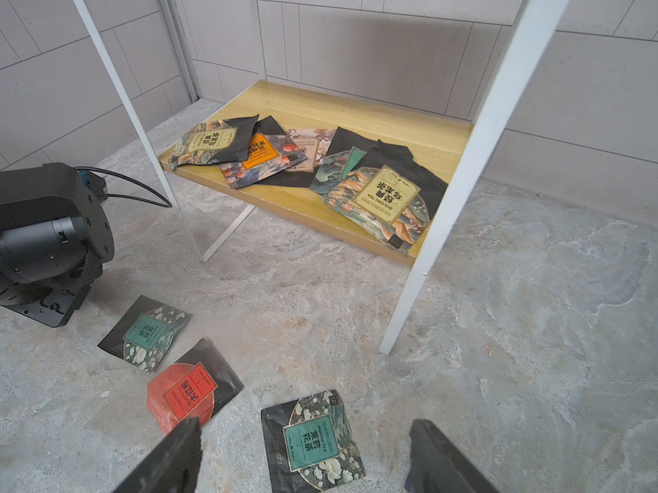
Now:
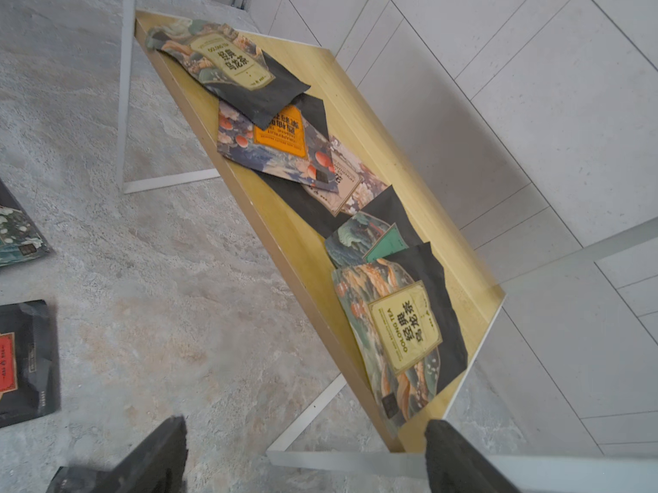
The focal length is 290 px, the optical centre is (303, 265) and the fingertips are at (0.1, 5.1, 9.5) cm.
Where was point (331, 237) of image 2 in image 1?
[313, 183]
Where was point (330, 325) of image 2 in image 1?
[338, 226]
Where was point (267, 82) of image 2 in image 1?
[234, 134]
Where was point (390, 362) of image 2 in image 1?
[383, 220]
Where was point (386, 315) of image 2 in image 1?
[367, 198]
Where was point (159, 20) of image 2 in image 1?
[168, 152]
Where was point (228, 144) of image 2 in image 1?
[234, 181]
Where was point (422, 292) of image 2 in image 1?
[389, 171]
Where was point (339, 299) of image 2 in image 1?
[333, 209]
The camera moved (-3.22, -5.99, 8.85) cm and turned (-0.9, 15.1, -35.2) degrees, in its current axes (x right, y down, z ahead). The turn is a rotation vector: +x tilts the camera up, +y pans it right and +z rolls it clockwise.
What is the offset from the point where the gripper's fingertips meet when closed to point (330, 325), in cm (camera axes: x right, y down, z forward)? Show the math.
In image 1: (338, 226)
Lens distortion: small
Without the rotation = (338, 226) rotated by (0.9, -15.1, 35.2) degrees = (283, 226)
Shift in y = 226 - 325 = -99 px
Pixels from centre = 226 - 265 = -39 px
Depth = (focal length * move down - pixels from centre * move ahead) / shift = (290 * (-5.99) - (-39) * 8.85) / (-99) = (-1737.1 - (-345.15)) / (-99) = -1391.95 / (-99) = 14.1 cm
Right of the camera: about 1.3 cm
Down from the camera: about 2.7 cm
Offset = (right, down, depth) - fingertips = (1.3, 2.7, 14.1) - (0.1, 5.1, 9.5) = (1.2, -2.4, 4.6) cm
Between the fingers? no
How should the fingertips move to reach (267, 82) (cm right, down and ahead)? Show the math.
In image 1: (234, 134)
Lens distortion: small, but non-square pixels can throw off triangulation
Depth by eye: about 20.6 cm
Right of the camera: about -2.6 cm
Down from the camera: about -12.2 cm
Offset = (right, down, depth) - fingertips = (-2.6, -12.2, 20.6) - (0.1, 5.1, 9.5) = (-2.7, -17.3, 11.1) cm
Between the fingers? no
